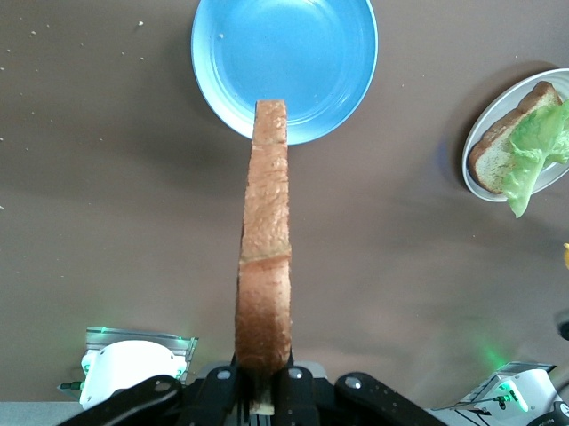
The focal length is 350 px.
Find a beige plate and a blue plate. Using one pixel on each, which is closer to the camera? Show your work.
Beige plate: pixel (478, 188), depth ≈ 51.4 cm
Blue plate: pixel (284, 67), depth ≈ 38.7 cm
Comparison: 38.7 < 51.4
Closer: blue plate
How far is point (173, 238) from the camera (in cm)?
51.2
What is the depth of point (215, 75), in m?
0.375
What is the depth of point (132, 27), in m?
0.346
